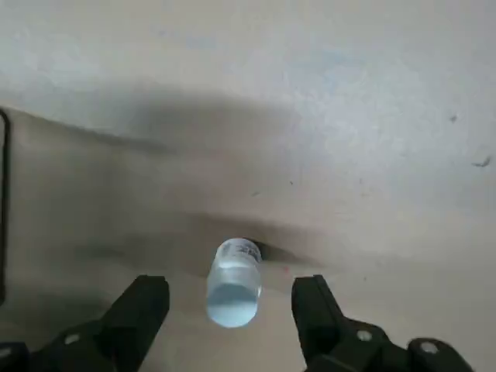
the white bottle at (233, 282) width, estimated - 1.2 in.
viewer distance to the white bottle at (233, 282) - 6.4 in.
